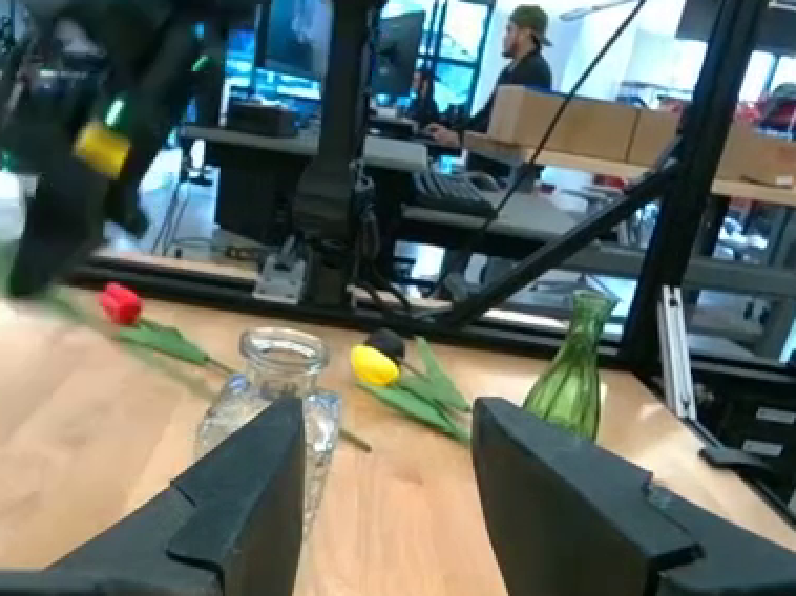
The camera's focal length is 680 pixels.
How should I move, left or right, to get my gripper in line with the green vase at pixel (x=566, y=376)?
right
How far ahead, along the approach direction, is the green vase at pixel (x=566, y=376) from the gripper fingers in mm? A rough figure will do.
362
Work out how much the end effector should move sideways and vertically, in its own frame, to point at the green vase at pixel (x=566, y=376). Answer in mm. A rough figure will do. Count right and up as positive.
(165, -154)
